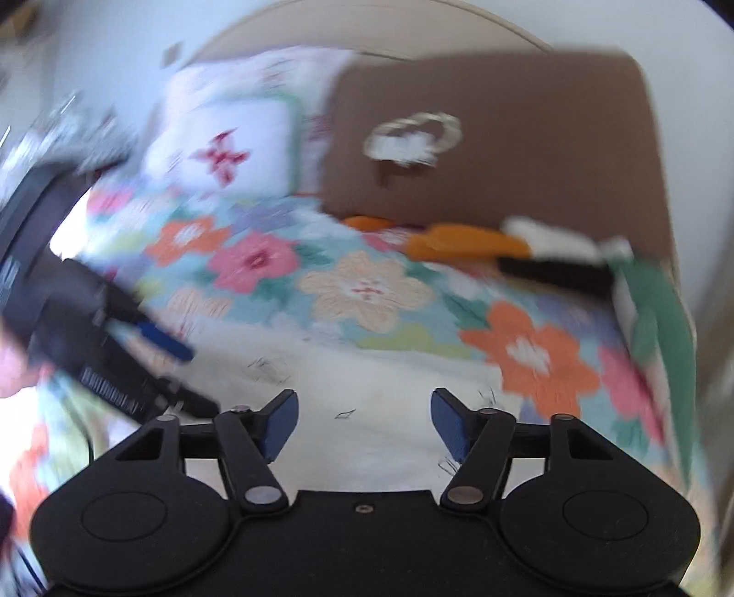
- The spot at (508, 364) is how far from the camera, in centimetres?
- Approximately 34.2 cm
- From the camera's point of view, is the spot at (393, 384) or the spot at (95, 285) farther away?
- The spot at (393, 384)
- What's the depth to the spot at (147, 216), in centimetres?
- Approximately 58.5 cm
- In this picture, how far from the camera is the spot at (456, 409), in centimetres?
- Approximately 10.6 cm
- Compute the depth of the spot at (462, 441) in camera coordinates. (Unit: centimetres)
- Approximately 9.6 cm
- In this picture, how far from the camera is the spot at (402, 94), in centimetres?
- Approximately 49.7 cm
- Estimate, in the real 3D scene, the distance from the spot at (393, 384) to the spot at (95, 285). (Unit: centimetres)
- Approximately 23.6 cm
